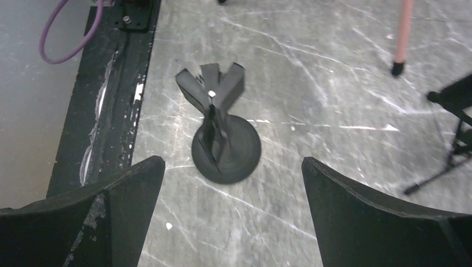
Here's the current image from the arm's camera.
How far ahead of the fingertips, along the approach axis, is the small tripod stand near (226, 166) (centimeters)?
To be level with the small tripod stand near (226, 166), the gripper must still advance 11.5 cm.
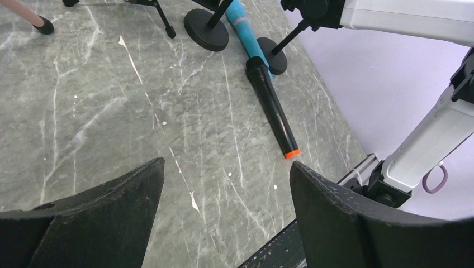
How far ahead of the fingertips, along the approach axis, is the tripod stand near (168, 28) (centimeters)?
To be level with the tripod stand near (168, 28), the gripper must still advance 37.6 cm.
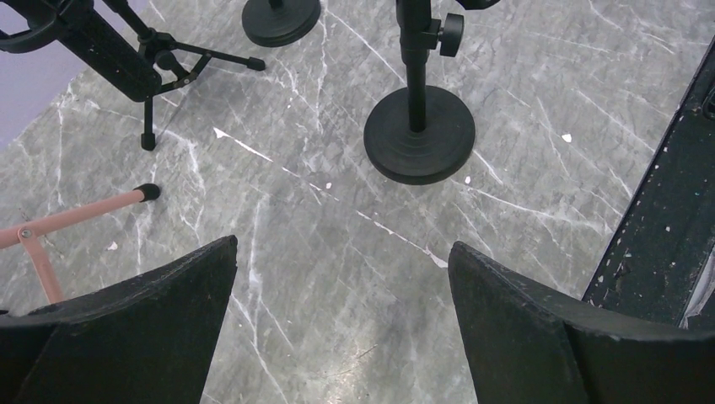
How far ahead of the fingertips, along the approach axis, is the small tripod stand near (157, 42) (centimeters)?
To be level with the small tripod stand near (157, 42), the gripper must still advance 31.3 cm.
